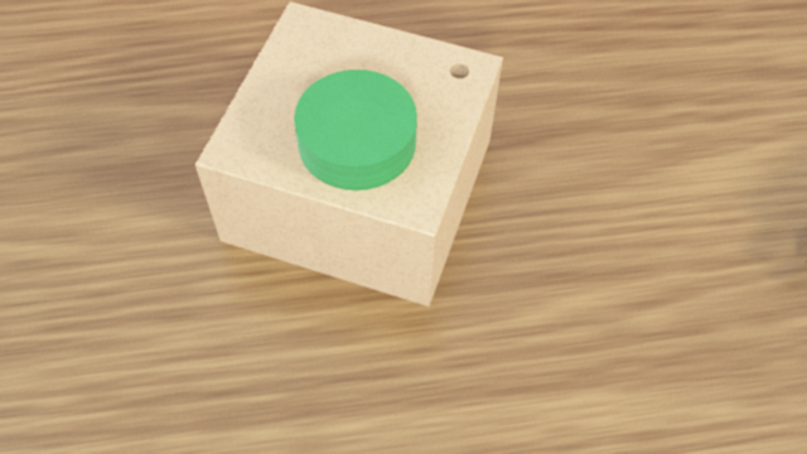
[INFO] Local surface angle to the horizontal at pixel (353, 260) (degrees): 90°
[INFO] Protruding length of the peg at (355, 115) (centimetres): 1.3 cm
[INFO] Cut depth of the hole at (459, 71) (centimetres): 0.5 cm
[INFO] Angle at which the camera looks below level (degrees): 59°
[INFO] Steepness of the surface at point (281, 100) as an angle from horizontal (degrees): 0°
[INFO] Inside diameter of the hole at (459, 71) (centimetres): 0.6 cm
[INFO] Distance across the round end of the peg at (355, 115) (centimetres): 3.6 cm
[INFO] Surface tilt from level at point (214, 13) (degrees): 0°
